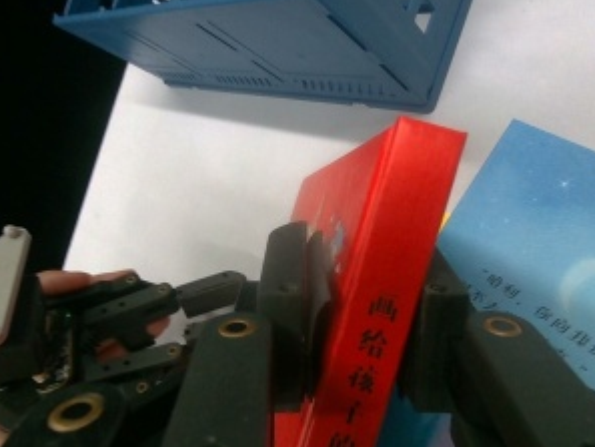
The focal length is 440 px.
Estimate the real-world distance between pixel (523, 157) and pixel (233, 261). (Unit: cm)
Answer: 18.4 cm
In this picture, how far from the camera is the blue book @ (585, 269) (cm)?
Answer: 12.5 cm
I need to know which of pixel (233, 261) and pixel (439, 85) is farther from the camera.
Answer: Pixel (233, 261)
